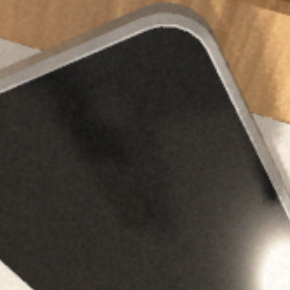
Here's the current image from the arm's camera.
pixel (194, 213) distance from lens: 12.9cm
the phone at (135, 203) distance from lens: 12.7cm
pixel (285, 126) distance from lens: 12.2cm
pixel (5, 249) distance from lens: 13.7cm
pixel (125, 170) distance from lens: 12.1cm
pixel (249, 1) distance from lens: 10.5cm
